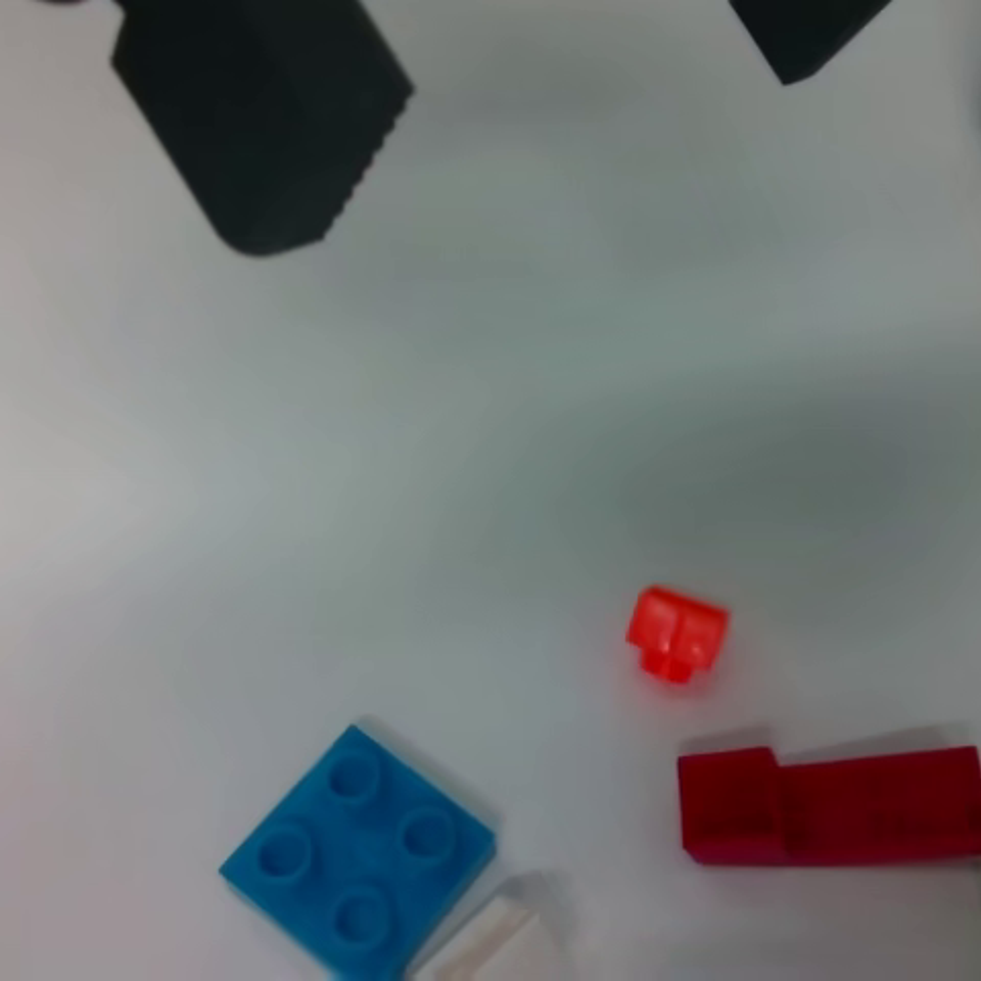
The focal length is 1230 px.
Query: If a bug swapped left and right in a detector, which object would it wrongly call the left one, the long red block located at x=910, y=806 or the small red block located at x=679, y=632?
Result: The long red block.
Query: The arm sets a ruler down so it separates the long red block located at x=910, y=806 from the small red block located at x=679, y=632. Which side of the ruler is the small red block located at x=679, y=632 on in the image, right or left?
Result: Left.
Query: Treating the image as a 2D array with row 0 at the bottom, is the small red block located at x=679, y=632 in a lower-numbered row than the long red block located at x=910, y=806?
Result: No.
